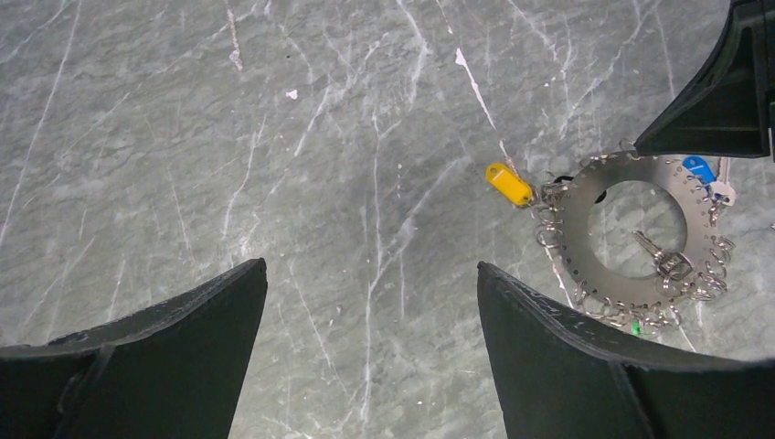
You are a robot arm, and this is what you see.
Query: Between the yellow key at (504, 180) and the silver key at (722, 189), which object is the farther one from the gripper's fingertips?
Result: The silver key.
Query: The bare metal key at (671, 262) or the blue tag: which is closer to the fingertips of the gripper?
Result: The bare metal key.
